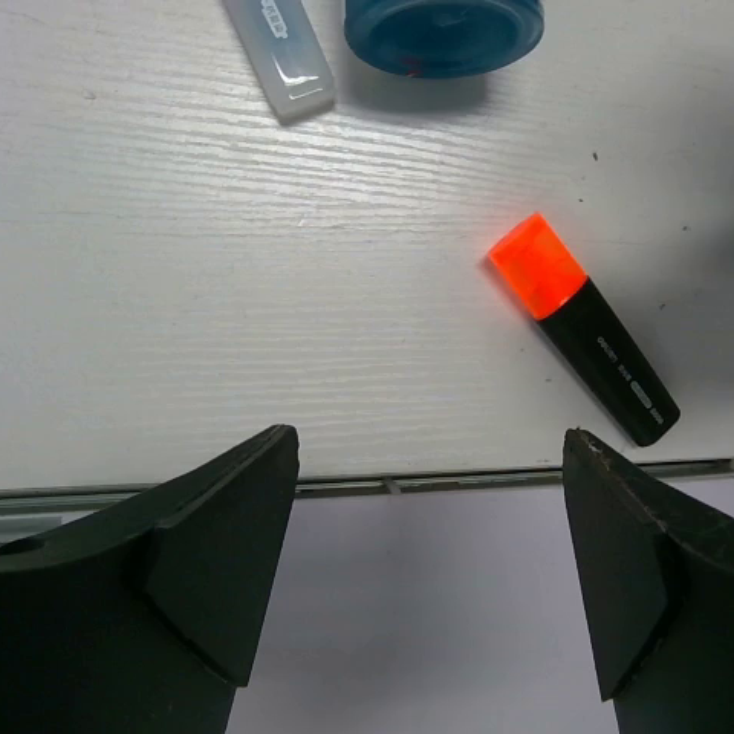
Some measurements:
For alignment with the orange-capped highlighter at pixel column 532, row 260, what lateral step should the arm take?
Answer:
36mm right
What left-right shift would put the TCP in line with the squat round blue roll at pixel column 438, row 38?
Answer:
1mm right
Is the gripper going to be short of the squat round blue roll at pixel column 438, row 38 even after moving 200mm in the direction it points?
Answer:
No
